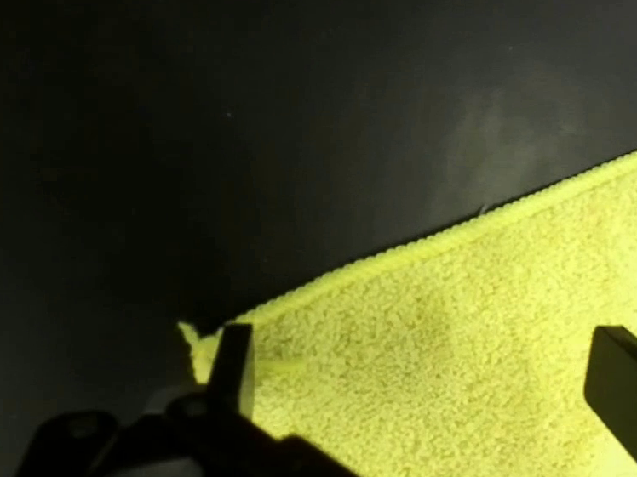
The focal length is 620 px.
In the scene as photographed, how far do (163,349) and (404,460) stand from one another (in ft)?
0.267

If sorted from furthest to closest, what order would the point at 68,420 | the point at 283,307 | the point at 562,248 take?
the point at 562,248
the point at 283,307
the point at 68,420

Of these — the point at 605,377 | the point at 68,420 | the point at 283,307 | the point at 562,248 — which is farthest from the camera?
the point at 562,248

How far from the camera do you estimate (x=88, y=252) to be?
15.8 centimetres

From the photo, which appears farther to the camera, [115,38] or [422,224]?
[422,224]

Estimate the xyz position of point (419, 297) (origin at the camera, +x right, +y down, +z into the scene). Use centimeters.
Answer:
(3.0, 1.7, 18.5)

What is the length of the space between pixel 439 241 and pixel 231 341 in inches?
2.90

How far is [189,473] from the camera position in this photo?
10.8 cm

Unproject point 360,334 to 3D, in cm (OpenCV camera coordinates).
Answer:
(1.2, 2.8, 18.1)

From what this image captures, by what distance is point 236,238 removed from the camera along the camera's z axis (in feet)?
0.555

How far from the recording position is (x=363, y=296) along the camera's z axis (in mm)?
180

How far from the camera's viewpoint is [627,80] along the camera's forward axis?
202mm

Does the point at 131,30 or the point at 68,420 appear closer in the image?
the point at 68,420

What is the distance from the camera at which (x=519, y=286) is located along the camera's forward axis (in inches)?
7.67

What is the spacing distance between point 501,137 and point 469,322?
5.7 cm

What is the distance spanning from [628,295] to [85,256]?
0.170m

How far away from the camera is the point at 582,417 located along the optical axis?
0.208 meters

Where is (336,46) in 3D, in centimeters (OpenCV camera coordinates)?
(0.5, -5.2, 17.2)

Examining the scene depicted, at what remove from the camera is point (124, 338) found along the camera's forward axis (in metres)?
0.163

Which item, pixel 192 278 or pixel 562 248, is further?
pixel 562 248

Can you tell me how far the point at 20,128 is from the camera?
15.0 centimetres

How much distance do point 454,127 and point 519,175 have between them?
2.7 cm

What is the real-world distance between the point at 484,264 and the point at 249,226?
7.3 centimetres
